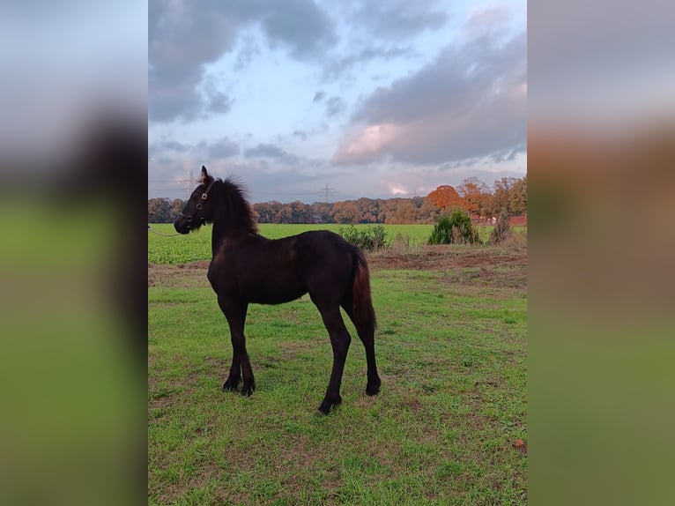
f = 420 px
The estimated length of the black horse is 6.5 ft.
